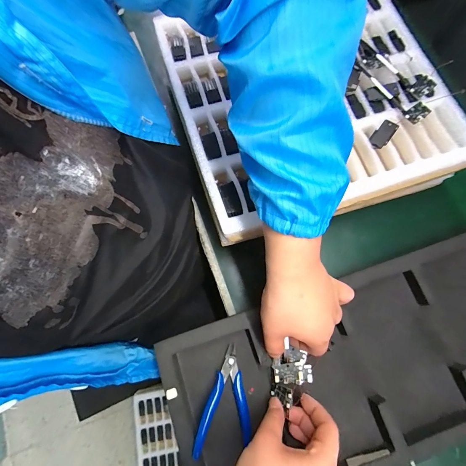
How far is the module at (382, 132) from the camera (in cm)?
33.3
